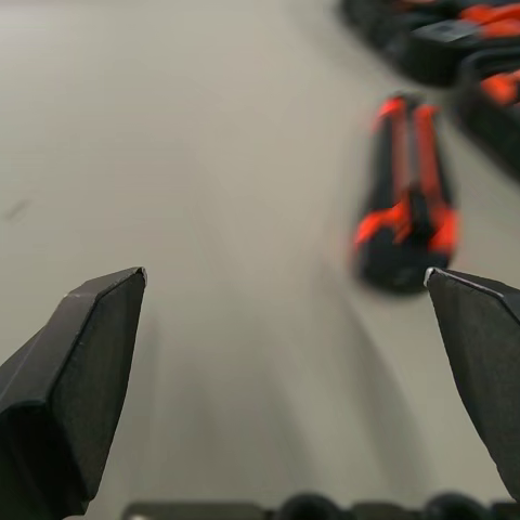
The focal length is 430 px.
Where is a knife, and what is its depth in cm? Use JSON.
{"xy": [404, 196], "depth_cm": 16.4}
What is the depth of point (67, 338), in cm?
6.7
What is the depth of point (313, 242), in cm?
16.5
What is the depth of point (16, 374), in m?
0.061
